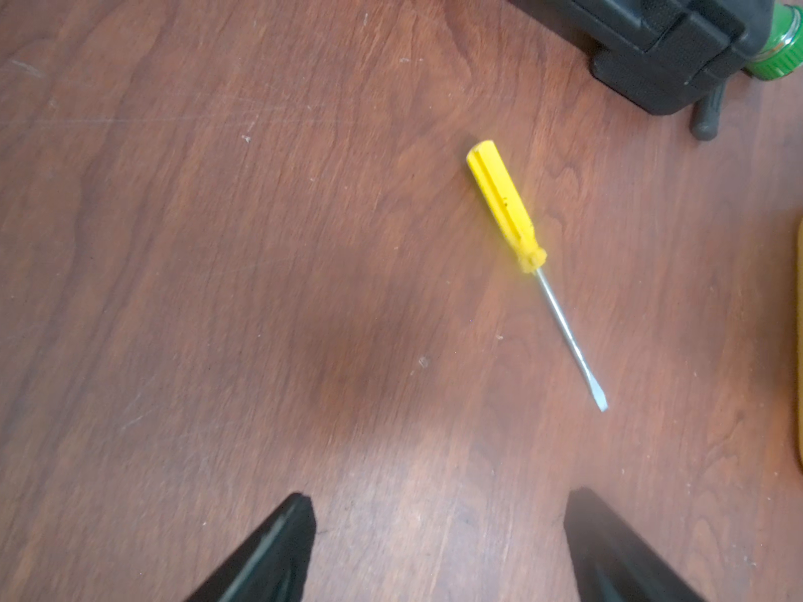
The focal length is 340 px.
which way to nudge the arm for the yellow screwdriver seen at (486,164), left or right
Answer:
right
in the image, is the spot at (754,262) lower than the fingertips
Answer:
no
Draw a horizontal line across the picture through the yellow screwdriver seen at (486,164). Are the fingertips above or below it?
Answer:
below
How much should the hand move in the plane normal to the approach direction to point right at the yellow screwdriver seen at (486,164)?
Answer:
2 cm right / 7 cm up
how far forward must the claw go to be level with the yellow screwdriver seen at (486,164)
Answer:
around 13 cm
